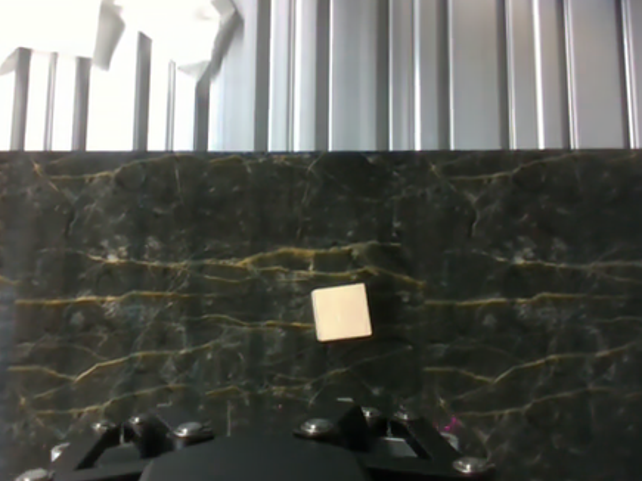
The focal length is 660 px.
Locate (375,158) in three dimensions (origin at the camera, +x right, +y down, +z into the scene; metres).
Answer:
(0.035, -0.053, 0.437)

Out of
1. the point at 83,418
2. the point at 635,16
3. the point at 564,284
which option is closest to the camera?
the point at 83,418

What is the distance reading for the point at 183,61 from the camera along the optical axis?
1.414ft

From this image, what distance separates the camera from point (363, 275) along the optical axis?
428 millimetres

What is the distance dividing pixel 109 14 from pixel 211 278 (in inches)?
7.49

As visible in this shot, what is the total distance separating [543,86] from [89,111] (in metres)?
0.301

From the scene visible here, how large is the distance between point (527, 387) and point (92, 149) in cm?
31.4

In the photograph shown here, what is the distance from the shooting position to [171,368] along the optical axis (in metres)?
0.411

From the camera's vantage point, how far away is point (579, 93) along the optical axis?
0.454 metres

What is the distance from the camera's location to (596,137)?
45.1 cm

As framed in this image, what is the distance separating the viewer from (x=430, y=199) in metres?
0.437

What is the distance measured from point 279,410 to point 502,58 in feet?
0.894

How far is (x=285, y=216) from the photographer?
42.9 centimetres

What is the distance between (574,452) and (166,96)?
34.0cm

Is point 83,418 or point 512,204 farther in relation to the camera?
point 512,204

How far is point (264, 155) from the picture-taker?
0.434 m

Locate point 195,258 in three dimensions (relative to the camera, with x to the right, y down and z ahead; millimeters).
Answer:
(-80, 12, 421)

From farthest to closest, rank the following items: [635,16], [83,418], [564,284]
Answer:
[635,16] > [564,284] > [83,418]

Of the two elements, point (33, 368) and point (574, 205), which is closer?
point (33, 368)

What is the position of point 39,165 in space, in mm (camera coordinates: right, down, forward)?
(-183, -48, 421)

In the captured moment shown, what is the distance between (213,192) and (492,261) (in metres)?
0.184

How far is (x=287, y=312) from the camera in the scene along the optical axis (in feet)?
1.382
